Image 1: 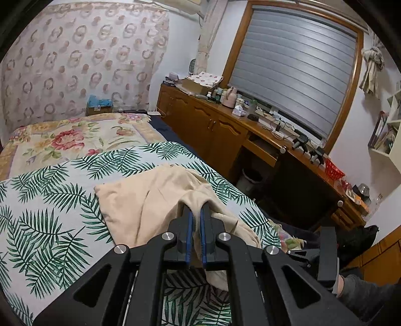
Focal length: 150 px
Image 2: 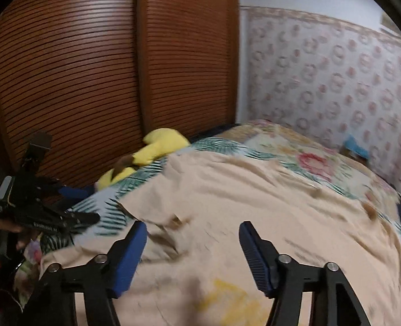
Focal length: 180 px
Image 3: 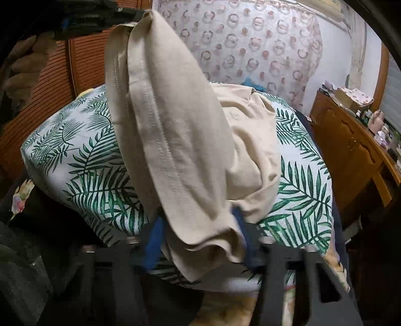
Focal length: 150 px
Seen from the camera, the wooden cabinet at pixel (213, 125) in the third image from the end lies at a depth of 58.7 inches.
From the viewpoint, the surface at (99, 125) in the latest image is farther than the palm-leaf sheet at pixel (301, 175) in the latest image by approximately 2.6 inches.
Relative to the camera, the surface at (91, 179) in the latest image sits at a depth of 6.2 inches.
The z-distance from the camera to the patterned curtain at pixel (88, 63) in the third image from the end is 44.1 inches.
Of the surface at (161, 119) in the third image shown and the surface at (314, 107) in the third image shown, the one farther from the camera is the surface at (314, 107) in the third image shown.
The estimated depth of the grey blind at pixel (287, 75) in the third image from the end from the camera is 46.1 inches.
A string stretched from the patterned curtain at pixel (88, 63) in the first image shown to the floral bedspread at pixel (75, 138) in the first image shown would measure 45.4 inches.
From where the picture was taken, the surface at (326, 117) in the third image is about 49.6 inches away.
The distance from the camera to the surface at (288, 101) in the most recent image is 67.0 inches.
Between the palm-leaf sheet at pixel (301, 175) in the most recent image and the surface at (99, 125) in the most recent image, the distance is 13.4 inches.
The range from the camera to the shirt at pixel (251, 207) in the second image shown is 12.0 inches.
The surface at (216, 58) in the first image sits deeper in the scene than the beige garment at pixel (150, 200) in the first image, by 56.2 inches.
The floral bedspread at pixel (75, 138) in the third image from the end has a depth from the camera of 31.2 inches.
